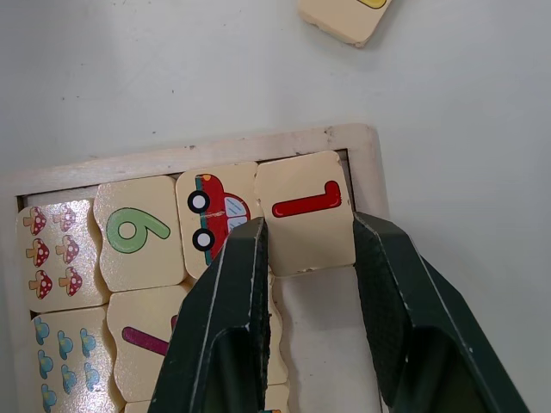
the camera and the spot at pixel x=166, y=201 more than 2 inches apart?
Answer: yep
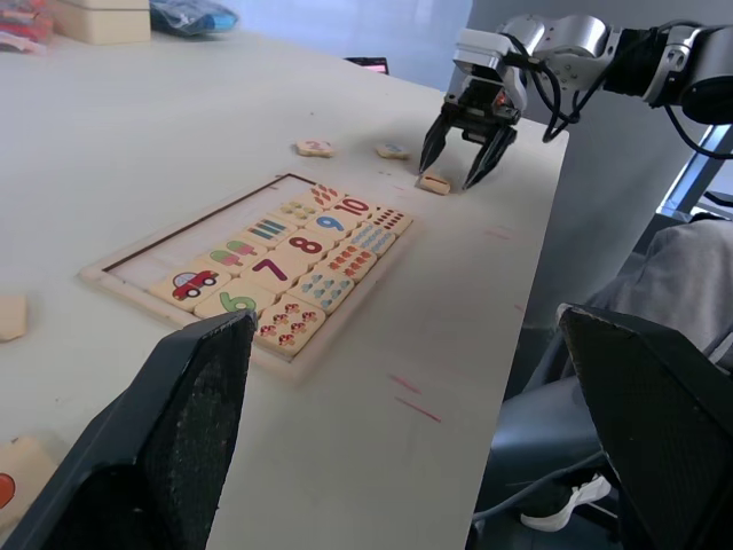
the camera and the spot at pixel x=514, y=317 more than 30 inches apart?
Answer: nope
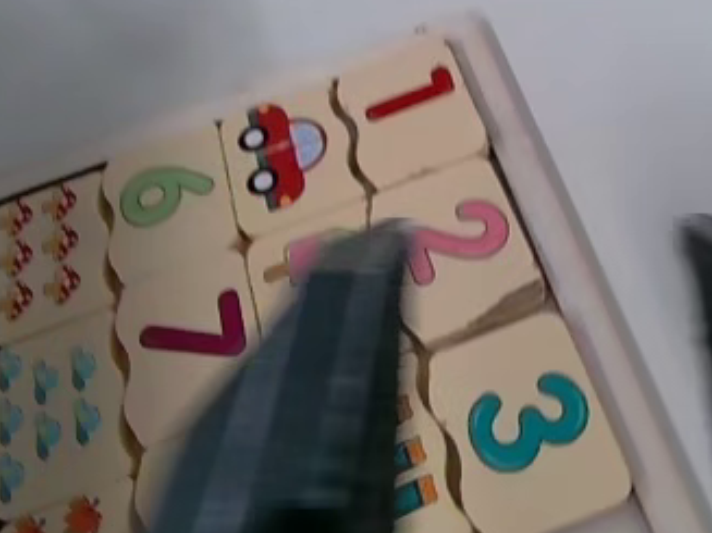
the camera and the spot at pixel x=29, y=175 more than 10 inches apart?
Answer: nope
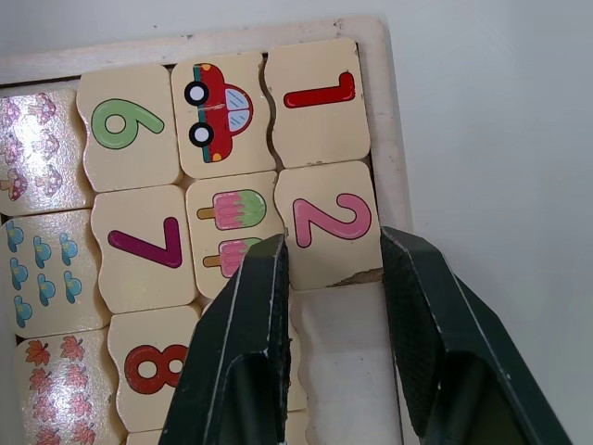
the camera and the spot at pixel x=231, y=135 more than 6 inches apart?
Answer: nope
